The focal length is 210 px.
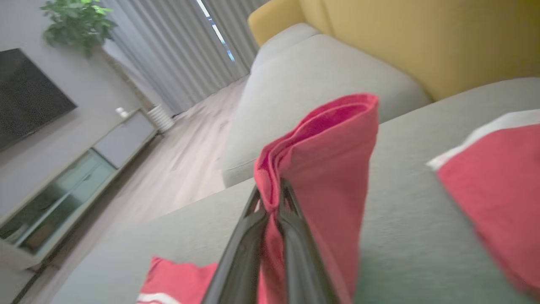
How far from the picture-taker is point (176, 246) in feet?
1.109

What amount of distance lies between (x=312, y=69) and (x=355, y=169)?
0.707m

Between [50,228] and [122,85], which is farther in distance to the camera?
[122,85]

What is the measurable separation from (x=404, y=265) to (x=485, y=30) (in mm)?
416

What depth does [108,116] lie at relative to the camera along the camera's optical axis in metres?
2.588

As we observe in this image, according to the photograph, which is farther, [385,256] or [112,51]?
[112,51]

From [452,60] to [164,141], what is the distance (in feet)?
9.654

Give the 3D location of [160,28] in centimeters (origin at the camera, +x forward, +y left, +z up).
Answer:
(302.8, 164.9, 209.5)

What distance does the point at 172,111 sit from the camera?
3804 millimetres

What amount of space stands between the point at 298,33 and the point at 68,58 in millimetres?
2768

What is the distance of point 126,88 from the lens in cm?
299.6

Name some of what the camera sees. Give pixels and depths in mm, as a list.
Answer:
- red garment (329, 139): 111 mm

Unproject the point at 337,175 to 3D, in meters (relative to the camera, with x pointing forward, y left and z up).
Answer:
(0.123, -0.040, -0.004)

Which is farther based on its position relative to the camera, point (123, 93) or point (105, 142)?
point (123, 93)

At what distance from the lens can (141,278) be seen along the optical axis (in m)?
0.322

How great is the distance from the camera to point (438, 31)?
36.2 cm

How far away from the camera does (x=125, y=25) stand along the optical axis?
2.995 meters

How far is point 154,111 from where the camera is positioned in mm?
2971
